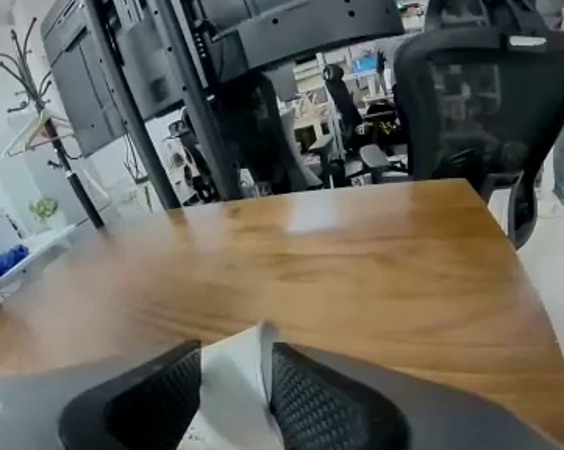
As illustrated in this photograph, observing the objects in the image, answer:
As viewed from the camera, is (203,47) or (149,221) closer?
(203,47)

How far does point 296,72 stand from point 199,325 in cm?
263.4

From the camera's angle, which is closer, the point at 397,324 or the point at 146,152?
the point at 397,324

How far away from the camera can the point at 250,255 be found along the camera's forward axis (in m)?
0.29

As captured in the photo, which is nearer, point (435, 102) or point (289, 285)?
point (289, 285)

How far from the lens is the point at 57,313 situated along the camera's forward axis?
0.27 meters

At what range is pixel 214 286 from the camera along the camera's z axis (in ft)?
0.83

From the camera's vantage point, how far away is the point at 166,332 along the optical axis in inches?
7.91

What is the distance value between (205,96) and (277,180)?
2.036 ft

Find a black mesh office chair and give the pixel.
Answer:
(491, 92)

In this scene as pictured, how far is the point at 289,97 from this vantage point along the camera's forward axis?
213.4 centimetres

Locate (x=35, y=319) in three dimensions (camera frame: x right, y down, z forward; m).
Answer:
(-0.430, 0.168, 0.260)

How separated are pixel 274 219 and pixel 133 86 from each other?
574 mm

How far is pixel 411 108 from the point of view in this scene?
0.45m

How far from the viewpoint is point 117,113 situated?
58.1cm

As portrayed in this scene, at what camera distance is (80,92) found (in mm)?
587

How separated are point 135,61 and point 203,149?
1.174ft

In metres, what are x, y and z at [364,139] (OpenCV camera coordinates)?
(0.683, -0.688, 1.863)
